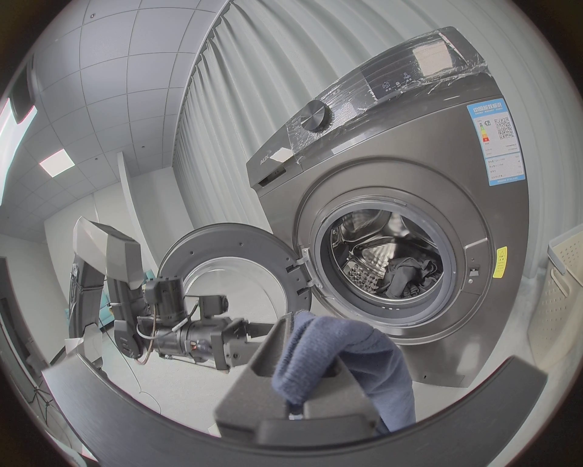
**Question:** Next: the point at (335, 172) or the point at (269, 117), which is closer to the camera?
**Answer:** Of the point at (335, 172) and the point at (269, 117), nearest the camera position is the point at (335, 172).

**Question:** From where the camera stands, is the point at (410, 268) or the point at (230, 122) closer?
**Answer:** For the point at (410, 268) versus the point at (230, 122), closer to the camera is the point at (410, 268).

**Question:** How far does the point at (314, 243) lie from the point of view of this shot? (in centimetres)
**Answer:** The depth of the point at (314, 243) is 39.7 cm.

